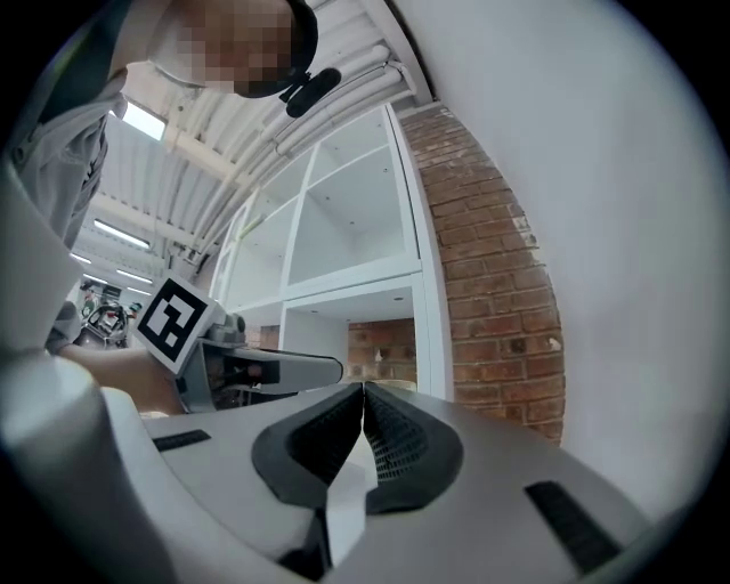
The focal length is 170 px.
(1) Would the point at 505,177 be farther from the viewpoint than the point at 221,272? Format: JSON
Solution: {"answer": false}
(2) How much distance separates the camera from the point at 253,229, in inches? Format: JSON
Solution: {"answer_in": 22.4}
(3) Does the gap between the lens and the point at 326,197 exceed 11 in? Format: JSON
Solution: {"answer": true}
